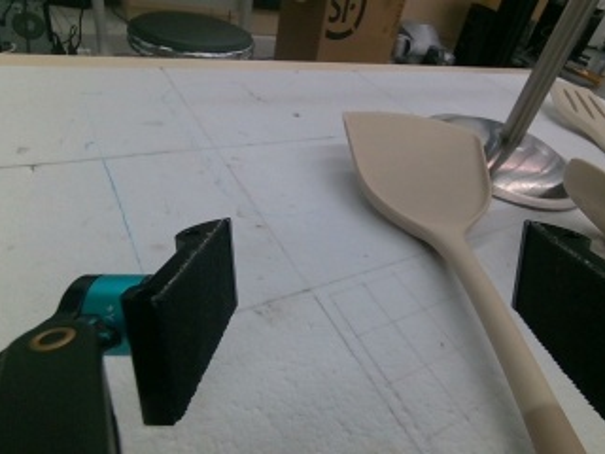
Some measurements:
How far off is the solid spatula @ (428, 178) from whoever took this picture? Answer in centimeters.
25.7 centimeters, roughly.

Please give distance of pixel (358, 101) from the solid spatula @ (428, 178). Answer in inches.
That's roughly 5.9 inches.

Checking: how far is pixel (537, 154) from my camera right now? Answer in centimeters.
The depth is 33.7 centimeters.

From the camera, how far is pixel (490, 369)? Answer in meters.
Looks like 0.173 meters.

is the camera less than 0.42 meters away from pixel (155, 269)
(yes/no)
Yes

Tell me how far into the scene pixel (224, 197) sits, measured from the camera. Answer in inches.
9.2 inches, roughly.

